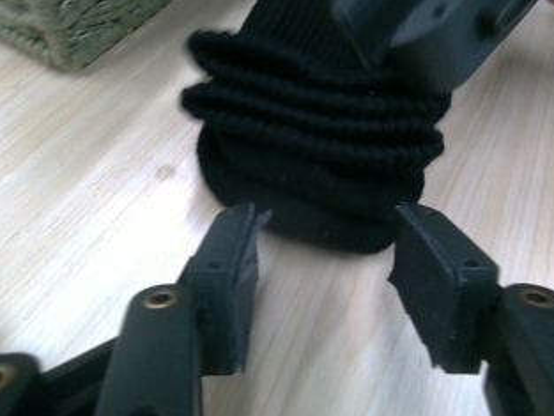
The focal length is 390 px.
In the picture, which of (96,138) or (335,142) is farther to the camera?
(96,138)

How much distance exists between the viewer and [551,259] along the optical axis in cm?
14.2

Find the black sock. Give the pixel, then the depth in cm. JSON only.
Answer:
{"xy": [317, 130], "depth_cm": 10.8}

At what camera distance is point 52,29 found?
0.124m

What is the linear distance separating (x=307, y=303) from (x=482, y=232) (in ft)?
0.249

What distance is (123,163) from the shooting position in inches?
5.07

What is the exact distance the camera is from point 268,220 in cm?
10.6

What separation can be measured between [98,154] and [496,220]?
148 mm

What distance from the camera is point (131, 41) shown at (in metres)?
0.155

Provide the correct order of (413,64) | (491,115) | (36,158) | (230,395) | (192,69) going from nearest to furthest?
1. (413,64)
2. (230,395)
3. (36,158)
4. (192,69)
5. (491,115)

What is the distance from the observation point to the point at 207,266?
0.069 m

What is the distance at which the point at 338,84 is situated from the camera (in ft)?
0.323

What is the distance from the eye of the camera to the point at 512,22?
81 mm

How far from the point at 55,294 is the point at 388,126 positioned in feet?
0.325

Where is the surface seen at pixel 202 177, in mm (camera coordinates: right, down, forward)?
(-25, -10, 131)

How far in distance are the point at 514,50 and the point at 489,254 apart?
0.436 feet

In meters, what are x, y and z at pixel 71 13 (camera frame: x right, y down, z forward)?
(-0.067, -0.064, 0.127)

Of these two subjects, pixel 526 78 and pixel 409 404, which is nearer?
pixel 409 404
